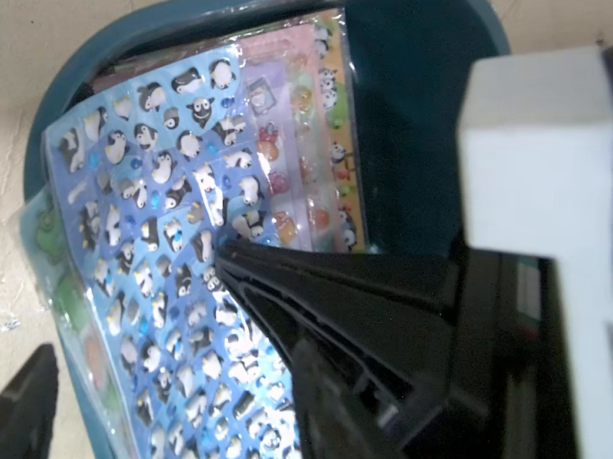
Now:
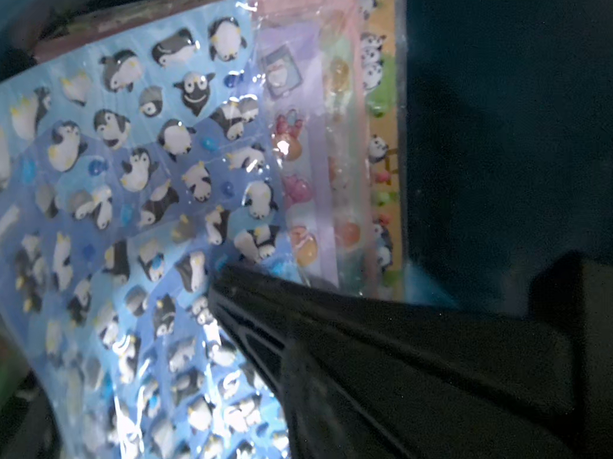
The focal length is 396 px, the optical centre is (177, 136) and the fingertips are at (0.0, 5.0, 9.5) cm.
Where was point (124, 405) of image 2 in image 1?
[156, 344]
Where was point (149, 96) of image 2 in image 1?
[170, 114]
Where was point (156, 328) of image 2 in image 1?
[178, 289]
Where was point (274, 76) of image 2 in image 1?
[256, 99]
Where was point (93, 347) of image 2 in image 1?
[133, 291]
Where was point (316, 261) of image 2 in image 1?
[295, 240]
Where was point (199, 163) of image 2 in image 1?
[205, 162]
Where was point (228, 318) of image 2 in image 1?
[230, 279]
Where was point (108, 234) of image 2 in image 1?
[144, 212]
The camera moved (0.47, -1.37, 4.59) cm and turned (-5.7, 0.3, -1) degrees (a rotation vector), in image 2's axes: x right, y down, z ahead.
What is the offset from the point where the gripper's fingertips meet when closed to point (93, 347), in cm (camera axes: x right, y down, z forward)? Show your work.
In image 1: (133, 291)
Lens distortion: small
Without the rotation = (133, 291) rotated by (5.7, -0.3, 1) degrees = (130, 246)
Parallax in y = 246 - 347 = -101 px
Pixels from centre = 246 - 136 = 110 px
Depth = (focal length * move down - pixels from centre * move ahead) / parallax = (396 * (-1.37) - 110 * 4.59) / (-101) = (-542.52 - 504.9) / (-101) = -1047.42 / (-101) = 10.4 cm
Right of the camera ≈ -2.2 cm
Down from the camera ≈ 5.2 cm
Offset = (right, down, depth) - fingertips = (-2.2, 5.2, 10.4) - (0.0, 5.0, 9.5) = (-2.2, 0.2, 0.9) cm
Is that point where the fingertips would close? maybe
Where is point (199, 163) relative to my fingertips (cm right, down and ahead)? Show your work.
In image 1: (205, 162)
Lens distortion: small
Without the rotation = (205, 162) rotated by (5.7, -0.3, 1) degrees = (203, 123)
Parallax in y = 123 - 163 = -40 px
Pixels from centre = 123 - 136 = -13 px
Depth = (focal length * move down - pixels from centre * move ahead) / parallax = (396 * (-1.37) - (-13) * 4.59) / (-40) = (-542.52 - (-59.67)) / (-40) = -482.85 / (-40) = 12.1 cm
Right of the camera = (x - centre x) * depth / focal length = (199 - 177) * 12.1 / 396 = 0.7 cm
Down from the camera = (y - centre y) * depth / focal length = (163 - 136) * 12.1 / 396 = 0.8 cm
Offset = (right, down, depth) - fingertips = (0.7, 0.8, 12.1) - (0.0, 5.0, 9.5) = (0.7, -4.2, 2.6) cm
Is that point where the fingertips would close? no
